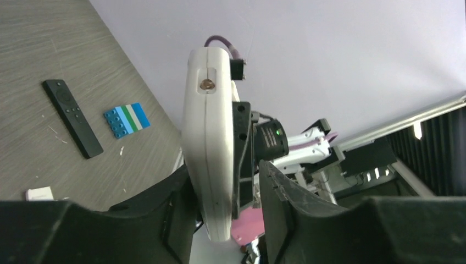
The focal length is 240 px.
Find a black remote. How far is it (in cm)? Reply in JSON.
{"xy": [55, 87], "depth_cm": 40.8}
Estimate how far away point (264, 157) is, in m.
0.32
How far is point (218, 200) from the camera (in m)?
0.10
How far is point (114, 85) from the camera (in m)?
0.58
